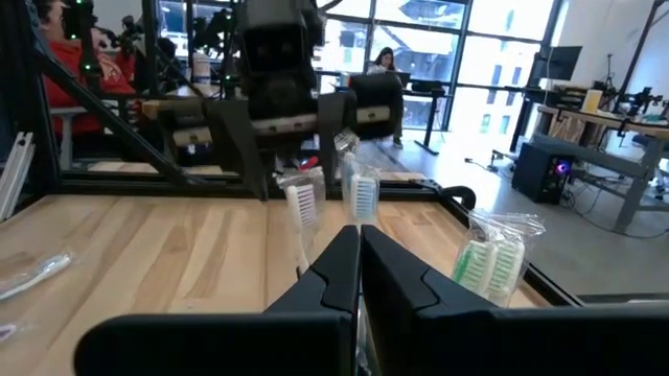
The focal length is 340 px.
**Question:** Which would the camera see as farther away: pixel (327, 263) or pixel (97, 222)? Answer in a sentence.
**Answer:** Pixel (97, 222) is further.

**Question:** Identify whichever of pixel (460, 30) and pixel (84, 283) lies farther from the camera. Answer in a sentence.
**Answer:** My answer is pixel (460, 30).

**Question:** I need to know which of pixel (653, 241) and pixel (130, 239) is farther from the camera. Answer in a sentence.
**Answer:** The farther one is pixel (653, 241).

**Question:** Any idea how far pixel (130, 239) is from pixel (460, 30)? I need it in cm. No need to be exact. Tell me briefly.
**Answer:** About 505 cm.

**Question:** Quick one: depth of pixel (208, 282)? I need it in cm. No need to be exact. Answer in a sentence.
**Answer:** It's 40 cm away.

